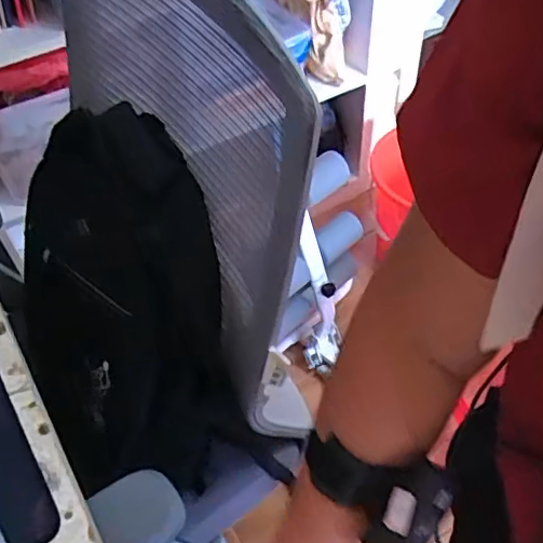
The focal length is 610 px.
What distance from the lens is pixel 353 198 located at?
1765mm

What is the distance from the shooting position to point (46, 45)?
107.1 cm

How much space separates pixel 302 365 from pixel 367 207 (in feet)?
1.71

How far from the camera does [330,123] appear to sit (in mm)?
1723

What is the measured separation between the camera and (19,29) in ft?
3.52

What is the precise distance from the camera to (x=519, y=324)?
270mm

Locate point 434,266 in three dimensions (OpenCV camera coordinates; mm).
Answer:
(94, -2, 349)

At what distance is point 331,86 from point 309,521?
1.29 metres

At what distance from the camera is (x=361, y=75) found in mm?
1606

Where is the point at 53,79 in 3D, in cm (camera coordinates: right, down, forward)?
(-39.2, -34.2, 114.0)

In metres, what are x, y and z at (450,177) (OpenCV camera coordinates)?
(0.081, -0.041, 0.275)

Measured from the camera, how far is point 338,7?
4.720ft

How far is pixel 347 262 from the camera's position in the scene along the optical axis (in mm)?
1371

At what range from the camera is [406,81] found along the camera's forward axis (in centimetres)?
212.4
